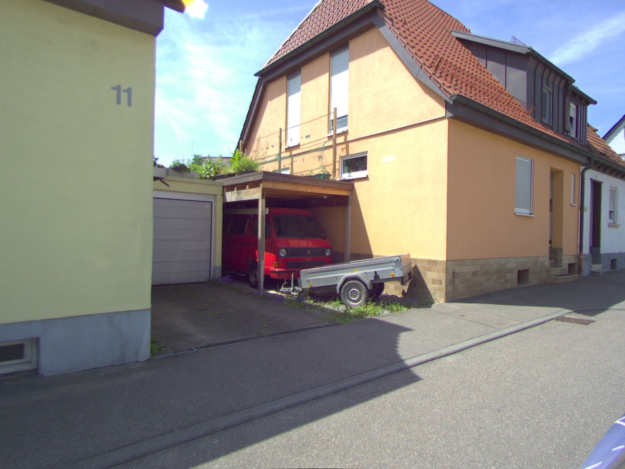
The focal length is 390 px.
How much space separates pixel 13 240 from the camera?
3.57m

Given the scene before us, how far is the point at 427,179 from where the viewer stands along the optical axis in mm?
8082

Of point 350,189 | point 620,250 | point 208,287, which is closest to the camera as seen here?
point 208,287

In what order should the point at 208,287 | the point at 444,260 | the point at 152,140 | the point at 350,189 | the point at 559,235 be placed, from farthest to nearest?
the point at 559,235 → the point at 350,189 → the point at 208,287 → the point at 444,260 → the point at 152,140

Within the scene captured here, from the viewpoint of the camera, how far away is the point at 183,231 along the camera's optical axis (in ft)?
30.4

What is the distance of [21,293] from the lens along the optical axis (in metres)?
3.61

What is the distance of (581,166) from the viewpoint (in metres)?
12.1

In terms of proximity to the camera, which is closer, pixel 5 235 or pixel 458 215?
pixel 5 235

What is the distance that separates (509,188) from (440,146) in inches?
106

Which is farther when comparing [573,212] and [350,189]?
[573,212]

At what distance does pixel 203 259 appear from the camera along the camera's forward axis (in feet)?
31.4

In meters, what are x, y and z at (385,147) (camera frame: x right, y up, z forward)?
(1.71, 1.96, 9.01)

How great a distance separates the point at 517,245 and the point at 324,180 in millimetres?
5039

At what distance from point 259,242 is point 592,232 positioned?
1156cm

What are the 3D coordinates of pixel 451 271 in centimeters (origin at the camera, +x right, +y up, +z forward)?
(280, -71, 775)

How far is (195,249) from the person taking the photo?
9.46 metres

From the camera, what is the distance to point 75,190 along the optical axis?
3862 mm

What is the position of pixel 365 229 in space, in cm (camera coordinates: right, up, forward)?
(130, 12, 953)

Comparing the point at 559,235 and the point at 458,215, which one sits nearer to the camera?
the point at 458,215

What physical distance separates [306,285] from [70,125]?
5.11 metres

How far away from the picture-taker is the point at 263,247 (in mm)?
9328

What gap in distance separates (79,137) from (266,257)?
567 cm

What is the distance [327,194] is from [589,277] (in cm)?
866
